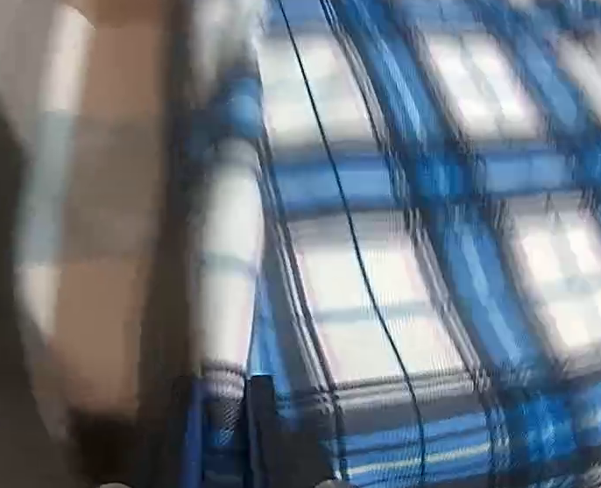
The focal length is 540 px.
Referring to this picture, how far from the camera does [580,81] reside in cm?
23.3

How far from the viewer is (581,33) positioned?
0.828 ft

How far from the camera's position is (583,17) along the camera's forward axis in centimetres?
26.0

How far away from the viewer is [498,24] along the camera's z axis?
0.246 meters

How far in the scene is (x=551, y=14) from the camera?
25.7 cm

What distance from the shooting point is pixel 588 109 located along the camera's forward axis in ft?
0.737

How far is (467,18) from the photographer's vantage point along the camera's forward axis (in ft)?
0.805

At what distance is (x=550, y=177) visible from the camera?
204 mm

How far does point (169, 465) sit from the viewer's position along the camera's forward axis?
83 millimetres
